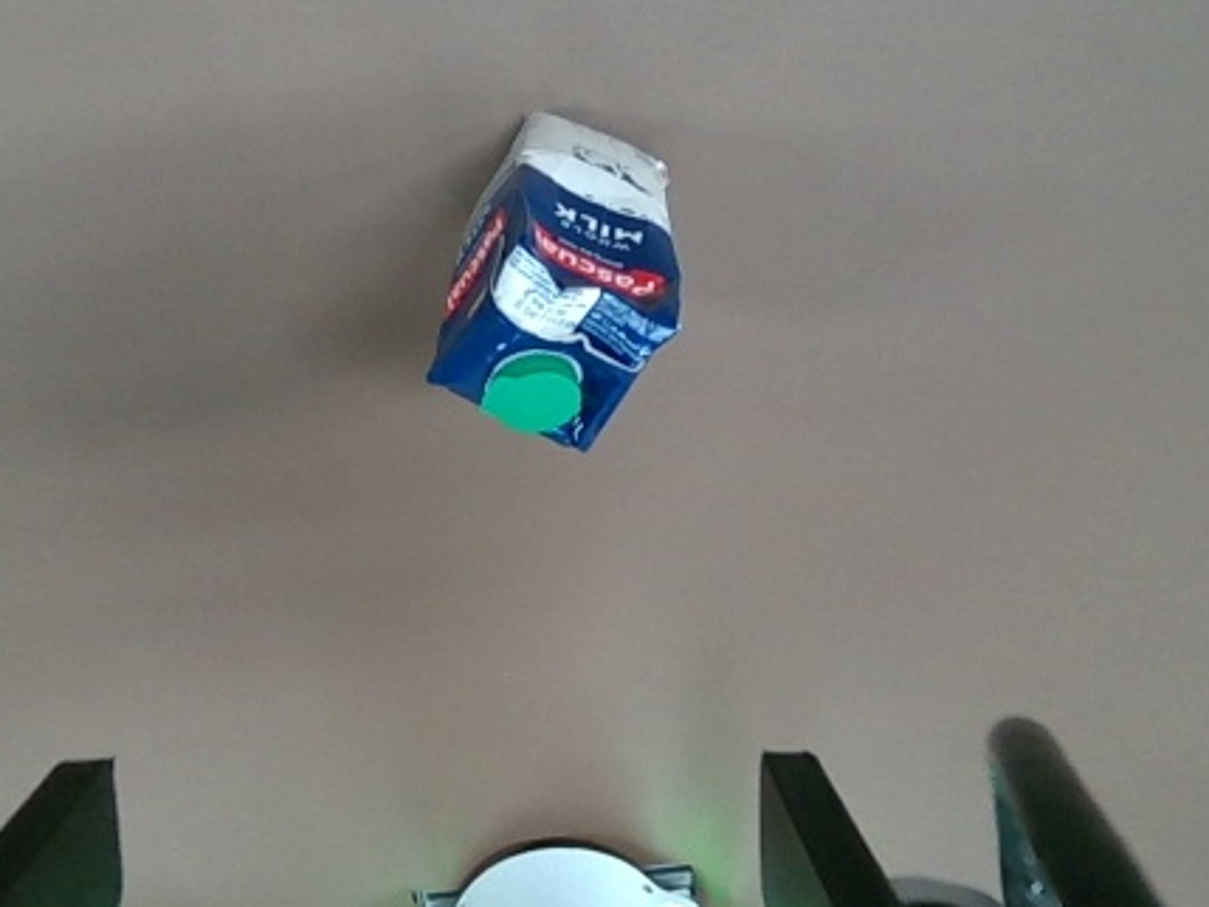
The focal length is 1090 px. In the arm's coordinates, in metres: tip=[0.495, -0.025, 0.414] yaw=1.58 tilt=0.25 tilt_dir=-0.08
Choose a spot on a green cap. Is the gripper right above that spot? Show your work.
Green cap: at (534, 387)
Where the gripper would land: (486, 321)
Offset right in the picture ≈ 0.016 m
Offset up in the picture ≈ -0.023 m
Picture right, in the arm's axes = (cos(yaw), sin(yaw)) = (cos(1.58), sin(1.58)) = (-0.009, 1.000)
Picture up, in the arm's axes = (-sin(yaw), cos(yaw)) = (-1.000, -0.009)
Move = offset right * picture right + offset up * picture up = 0.016 * (-0.009, 1.000) + (-0.023) * (-1.000, -0.009) = (0.023, 0.016) m
New position = tip + move = (0.495, -0.025) + (0.023, 0.016) = (0.518, -0.009) m
Length of the move = sqrt(0.023^2 + 0.016^2) = 0.028 m
Lined up (within 0.02 m)? 0.028 >= 0.02, so no
